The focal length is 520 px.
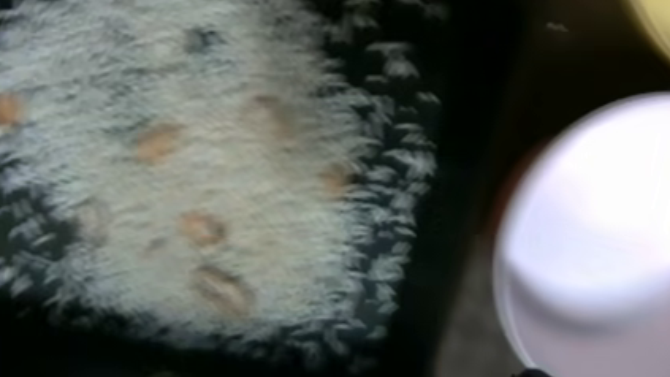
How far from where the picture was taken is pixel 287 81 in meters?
0.21

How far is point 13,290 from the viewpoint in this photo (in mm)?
213

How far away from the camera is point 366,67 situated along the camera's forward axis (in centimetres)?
21.0

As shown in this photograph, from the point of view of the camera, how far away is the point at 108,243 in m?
0.21

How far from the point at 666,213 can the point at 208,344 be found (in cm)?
20.9

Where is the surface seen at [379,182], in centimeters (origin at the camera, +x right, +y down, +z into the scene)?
(1.9, -0.2, 21.7)

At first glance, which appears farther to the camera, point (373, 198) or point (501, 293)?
point (373, 198)

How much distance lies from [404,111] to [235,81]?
69mm

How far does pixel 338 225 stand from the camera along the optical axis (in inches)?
8.57

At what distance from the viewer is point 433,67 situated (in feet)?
0.70

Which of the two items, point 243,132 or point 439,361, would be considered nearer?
point 243,132

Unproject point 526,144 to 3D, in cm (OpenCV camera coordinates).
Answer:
(8.2, -1.8, 21.8)

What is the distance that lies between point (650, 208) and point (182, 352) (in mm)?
213

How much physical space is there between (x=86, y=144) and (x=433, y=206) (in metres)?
0.14

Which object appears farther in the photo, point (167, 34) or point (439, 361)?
point (439, 361)

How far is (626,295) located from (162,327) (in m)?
0.21

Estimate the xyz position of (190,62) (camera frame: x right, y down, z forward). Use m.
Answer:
(-0.056, -0.049, 0.205)

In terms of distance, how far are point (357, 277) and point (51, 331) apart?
13.1 centimetres

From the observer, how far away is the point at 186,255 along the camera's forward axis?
21.3cm

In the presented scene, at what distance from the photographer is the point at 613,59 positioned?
216 millimetres

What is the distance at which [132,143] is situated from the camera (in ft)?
0.68
